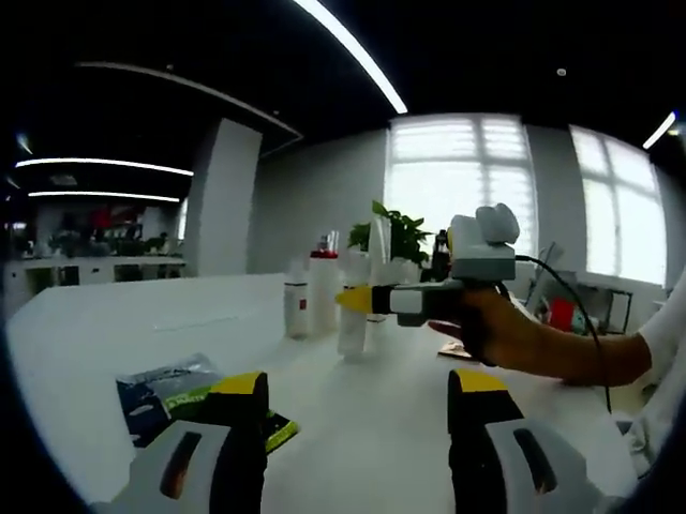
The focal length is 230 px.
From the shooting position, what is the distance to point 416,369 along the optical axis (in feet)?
0.785

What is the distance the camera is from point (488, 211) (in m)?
0.185

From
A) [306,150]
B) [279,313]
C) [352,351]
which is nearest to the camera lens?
[352,351]

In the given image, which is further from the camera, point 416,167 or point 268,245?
point 268,245

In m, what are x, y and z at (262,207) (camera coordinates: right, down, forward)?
(-1.427, -0.975, 3.257)

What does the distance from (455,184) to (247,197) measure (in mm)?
2446

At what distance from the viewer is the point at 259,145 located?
8.465 feet

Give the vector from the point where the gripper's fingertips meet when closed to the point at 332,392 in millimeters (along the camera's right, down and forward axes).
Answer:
(-16, 64, 63)

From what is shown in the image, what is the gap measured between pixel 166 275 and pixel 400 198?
3081mm

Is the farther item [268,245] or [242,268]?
[268,245]

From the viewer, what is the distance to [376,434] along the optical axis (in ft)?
0.438

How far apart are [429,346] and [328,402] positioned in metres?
0.196

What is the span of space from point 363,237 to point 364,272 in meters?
0.754

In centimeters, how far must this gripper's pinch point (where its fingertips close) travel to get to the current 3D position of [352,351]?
15.6

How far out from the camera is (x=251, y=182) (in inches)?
101.00

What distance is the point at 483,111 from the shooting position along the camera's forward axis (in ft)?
5.961

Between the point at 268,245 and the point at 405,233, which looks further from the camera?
the point at 268,245

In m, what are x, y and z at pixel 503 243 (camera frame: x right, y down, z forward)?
(0.148, -0.025, 0.186)

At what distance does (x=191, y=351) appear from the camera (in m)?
0.209

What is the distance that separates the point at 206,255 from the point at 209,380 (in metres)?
2.466

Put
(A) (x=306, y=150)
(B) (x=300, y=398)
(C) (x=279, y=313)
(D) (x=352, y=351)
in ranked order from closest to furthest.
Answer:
1. (B) (x=300, y=398)
2. (D) (x=352, y=351)
3. (C) (x=279, y=313)
4. (A) (x=306, y=150)

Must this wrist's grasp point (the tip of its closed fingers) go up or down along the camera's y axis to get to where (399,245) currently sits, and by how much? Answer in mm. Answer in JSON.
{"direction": "up", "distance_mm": 148}

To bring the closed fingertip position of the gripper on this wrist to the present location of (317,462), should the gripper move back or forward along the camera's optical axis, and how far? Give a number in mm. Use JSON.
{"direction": "back", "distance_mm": 23}

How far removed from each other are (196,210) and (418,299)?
8.988 feet

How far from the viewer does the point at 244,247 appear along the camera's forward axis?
257.8 centimetres

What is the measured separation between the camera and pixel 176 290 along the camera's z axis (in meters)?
0.490

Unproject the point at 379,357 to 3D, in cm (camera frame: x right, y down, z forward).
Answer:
(3.4, 11.2, 27.4)
